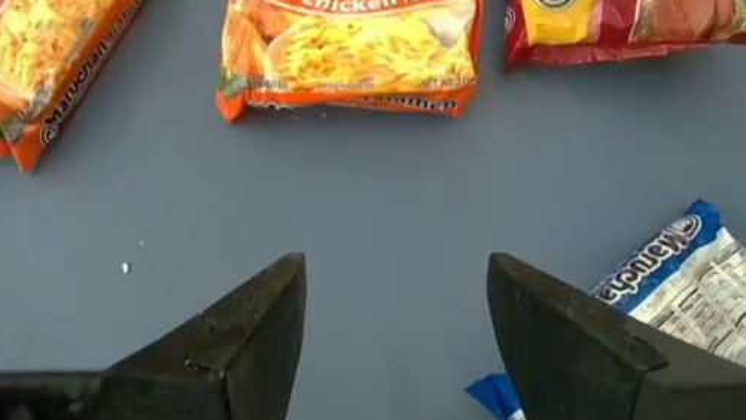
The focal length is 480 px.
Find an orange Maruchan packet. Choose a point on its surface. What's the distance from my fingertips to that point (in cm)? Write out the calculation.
Where the fingertips would meet: at (398, 273), depth ≈ 11.0 cm
Orange Maruchan packet: at (352, 35), depth ≈ 22.4 cm
Forward = object depth - fingertip depth = 22.4 - 11.0 = 11.4 cm
Right of the fingertips ≈ -1.1 cm
Down from the fingertips ≈ -9.1 cm
Distance = sqrt(forward^2 + right^2 + down^2) = sqrt(11.4^2 + (-1.1)^2 + (-9.1)^2) = 14.6 cm
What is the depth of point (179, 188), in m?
0.234
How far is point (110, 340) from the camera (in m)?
0.211
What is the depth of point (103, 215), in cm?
23.0
